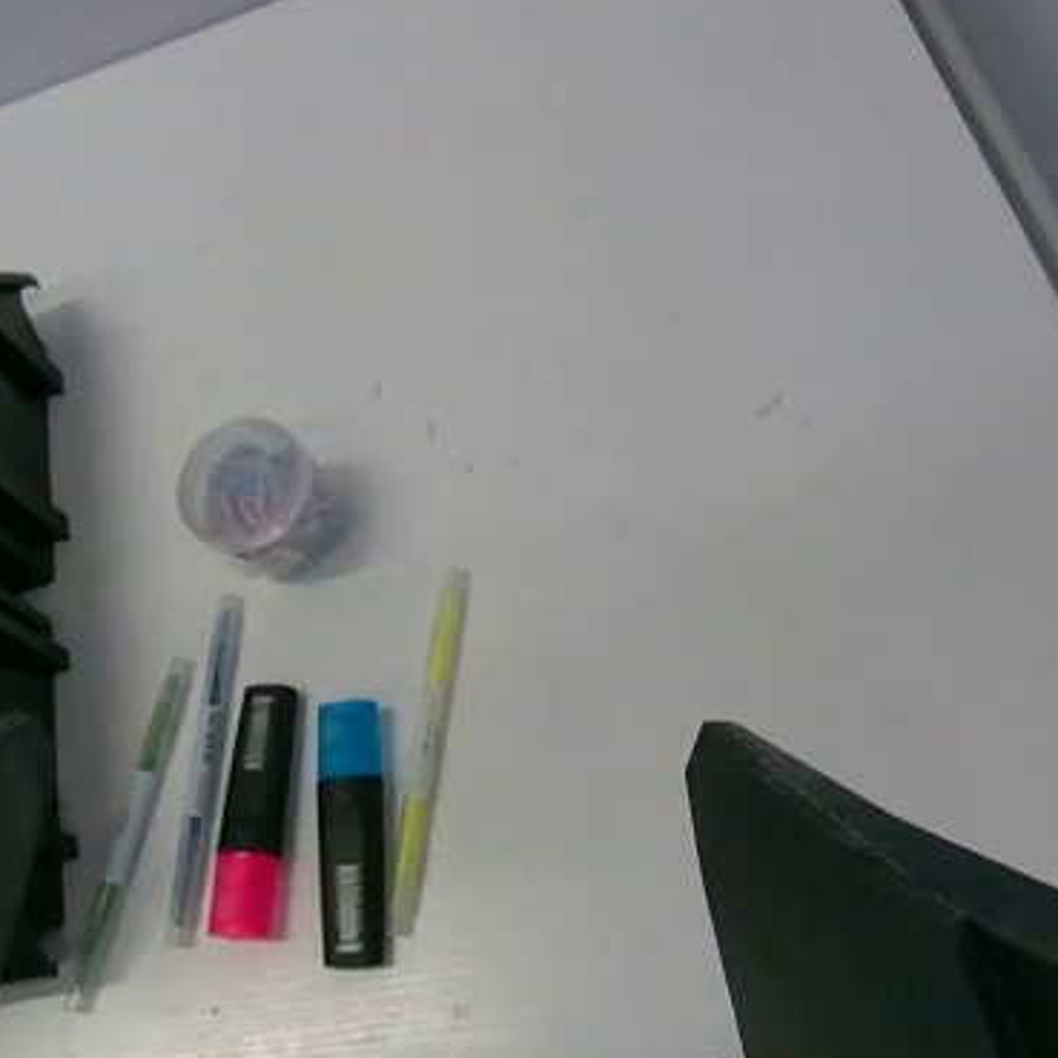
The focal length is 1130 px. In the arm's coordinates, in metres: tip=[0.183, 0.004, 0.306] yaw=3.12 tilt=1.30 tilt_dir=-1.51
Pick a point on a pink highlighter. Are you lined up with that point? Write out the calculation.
Pink highlighter: pixel (256, 812)
Going straight down, the gripper lands at: (633, 973)
Offset right in the image ≈ -0.144 m
Offset up in the image ≈ 0.064 m
Image right, in the arm's axes = (cos(yaw), sin(yaw)) = (cos(3.12), sin(3.12)) = (-1.000, 0.022)
Image up, in the arm's axes = (-sin(yaw), cos(yaw)) = (-0.022, -1.000)
Move = offset right · image right + offset up · image up = -0.144 · (-1.000, 0.022) + 0.064 · (-0.022, -1.000) = (0.143, -0.067) m
New position = tip + move = (0.183, 0.004) + (0.143, -0.067) = (0.326, -0.063) m
Distance to move = √(0.143² + (-0.067)²) = 0.158 m
Lined up (within 0.02 m)? 0.158 ≥ 0.02, so no
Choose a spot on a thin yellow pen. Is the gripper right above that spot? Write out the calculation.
Thin yellow pen: pixel (448, 626)
Going straight down, the gripper lands at: (633, 973)
Offset right in the image ≈ -0.067 m
Offset up in the image ≈ 0.142 m
Image right, in the arm's axes = (cos(yaw), sin(yaw)) = (cos(3.12), sin(3.12)) = (-1.000, 0.022)
Image up, in the arm's axes = (-sin(yaw), cos(yaw)) = (-0.022, -1.000)
Move = offset right · image right + offset up · image up = -0.067 · (-1.000, 0.022) + 0.142 · (-0.022, -1.000) = (0.064, -0.143) m
New position = tip + move = (0.183, 0.004) + (0.064, -0.143) = (0.247, -0.139) m
Distance to move = √(0.064² + (-0.143)²) = 0.157 m
Lined up (within 0.02 m)? 0.157 ≥ 0.02, so no
